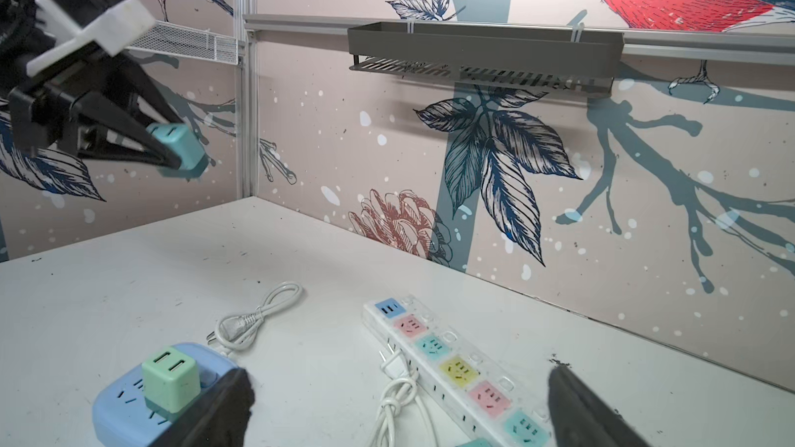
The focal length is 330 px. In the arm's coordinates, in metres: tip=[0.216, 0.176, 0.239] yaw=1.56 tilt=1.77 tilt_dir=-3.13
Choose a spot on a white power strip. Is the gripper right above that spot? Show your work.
White power strip: at (456, 374)
Where the gripper would land: below the image
Error right in the image ≈ 0.095 m
Error up in the image ≈ 0.229 m
Image right, in the arm's axes = (cos(yaw), sin(yaw)) = (cos(1.56), sin(1.56)) = (0.011, 1.000)
Image up, in the arm's axes = (-sin(yaw), cos(yaw)) = (-1.000, 0.011)
Move = error right × image right + error up × image up = 0.095 × (0.011, 1.000) + 0.229 × (-1.000, 0.011) = (-0.228, 0.098) m
Target = tip + move = (0.216, 0.176) + (-0.228, 0.098) = (-0.012, 0.274) m
Distance to move = √((-0.228)² + 0.098²) = 0.248 m
Lined up (within 0.02 m)? 0.248 ≥ 0.02, so no
